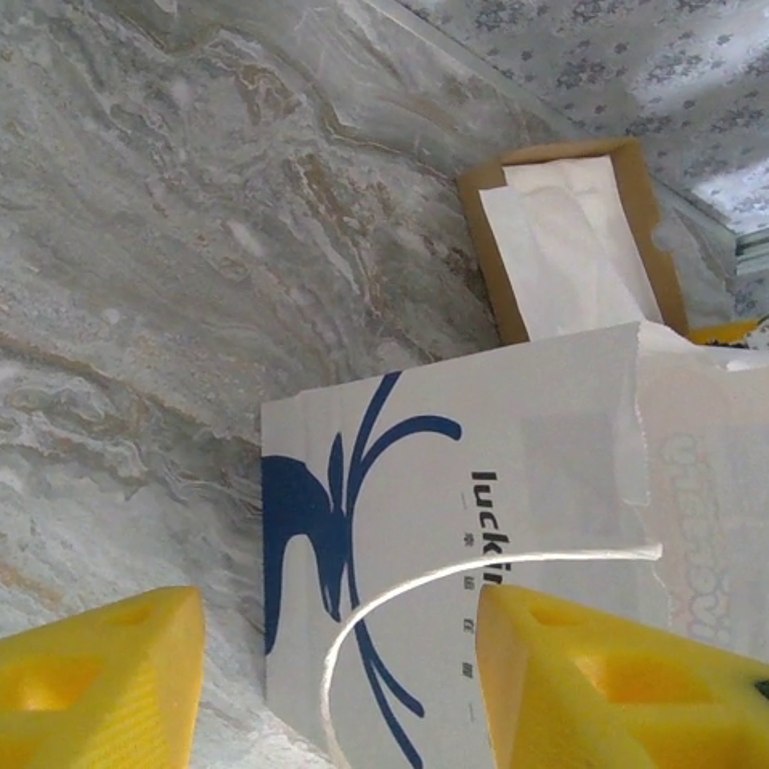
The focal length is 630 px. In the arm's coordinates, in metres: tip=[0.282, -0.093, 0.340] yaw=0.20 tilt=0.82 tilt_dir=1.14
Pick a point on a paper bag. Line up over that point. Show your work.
Paper bag: pixel (623, 435)
Spot straight below the gripper: (43, 530)
Offset right in the image ≈ 0.126 m
Offset up in the image ≈ 0.037 m
Image right, in the arm's axes = (cos(yaw), sin(yaw)) = (cos(0.20), sin(0.20)) = (0.980, 0.199)
Image up, in the arm's axes = (-sin(yaw), cos(yaw)) = (-0.199, 0.980)
Move = offset right × image right + offset up × image up = 0.126 × (0.980, 0.199) + 0.037 × (-0.199, 0.980) = (0.116, 0.061) m
Goal = tip + move = (0.282, -0.093) + (0.116, 0.061) = (0.398, -0.032) m
Length of the move = √(0.116² + 0.061²) = 0.131 m
Lined up to begin with (within 0.02 m)? 0.131 ≥ 0.02, so no
